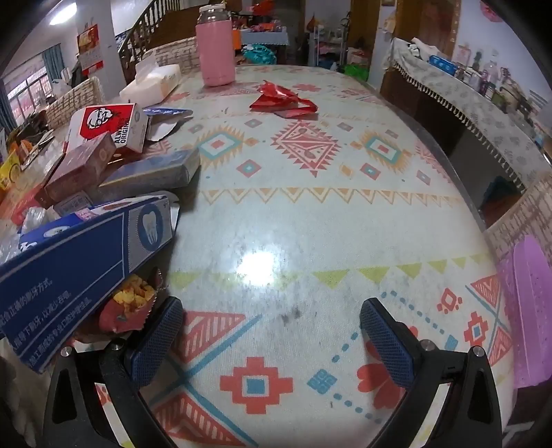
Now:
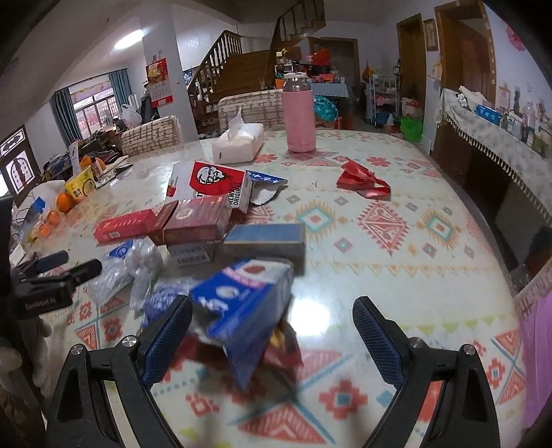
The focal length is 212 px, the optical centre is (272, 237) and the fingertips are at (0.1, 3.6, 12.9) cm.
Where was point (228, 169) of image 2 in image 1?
[118, 106]
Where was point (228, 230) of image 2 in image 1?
[111, 171]
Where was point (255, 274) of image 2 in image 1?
[110, 209]
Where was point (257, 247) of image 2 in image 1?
[133, 183]
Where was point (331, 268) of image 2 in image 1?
[230, 198]
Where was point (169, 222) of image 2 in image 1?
[52, 178]
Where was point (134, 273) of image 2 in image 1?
[23, 245]
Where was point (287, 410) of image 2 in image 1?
[184, 401]
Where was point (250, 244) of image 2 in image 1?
[124, 180]
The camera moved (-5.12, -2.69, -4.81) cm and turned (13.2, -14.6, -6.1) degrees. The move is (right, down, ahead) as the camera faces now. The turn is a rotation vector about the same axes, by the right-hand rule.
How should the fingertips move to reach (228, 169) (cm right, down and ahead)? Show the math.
In image 1: (118, 106)
Lens distortion: too large to triangulate
Depth ≈ 26.8 cm
Right of the camera ≈ -5.8 cm
Down from the camera ≈ -9.1 cm
Offset = (right, down, depth) - fingertips = (-5.8, -9.1, 26.8) - (0.1, 3.6, 12.9) = (-5.9, -12.7, 13.9) cm
Would the fingertips close on that exact spot? no
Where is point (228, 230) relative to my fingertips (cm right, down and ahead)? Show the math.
In image 1: (111, 171)
Lens distortion: too large to triangulate
Depth ≈ 25.2 cm
Right of the camera ≈ -5.3 cm
Down from the camera ≈ -1.0 cm
Offset = (right, down, depth) - fingertips = (-5.3, -1.0, 25.2) - (0.1, 3.6, 12.9) = (-5.4, -4.6, 12.3) cm
Would the fingertips close on that exact spot? no
